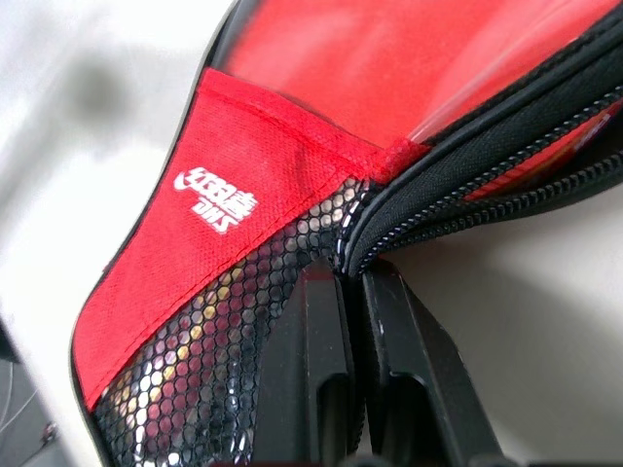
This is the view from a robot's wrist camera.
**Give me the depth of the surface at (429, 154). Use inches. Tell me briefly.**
From the lens, the surface at (429, 154) is about 3.0 in away.

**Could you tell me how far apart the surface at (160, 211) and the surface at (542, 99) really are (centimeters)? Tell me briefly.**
Measured in 3D, the distance from the surface at (160, 211) to the surface at (542, 99) is 11.4 cm.

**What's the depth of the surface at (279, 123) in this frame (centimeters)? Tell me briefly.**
The depth of the surface at (279, 123) is 11.4 cm.

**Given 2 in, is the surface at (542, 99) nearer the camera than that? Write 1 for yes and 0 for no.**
0

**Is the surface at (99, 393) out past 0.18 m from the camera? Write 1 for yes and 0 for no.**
0

